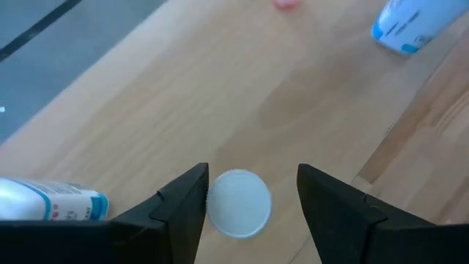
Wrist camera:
(1) Gripper needs to go left or right to reach the small bottle at <34, 200>?
A. right
B. left
Solution: B.
(2) Could you estimate how far the small bottle at <34, 200> is from the camera?
A. 1.2 centimeters
B. 4.9 centimeters
C. 9.8 centimeters
D. 2.5 centimeters
Solution: C.
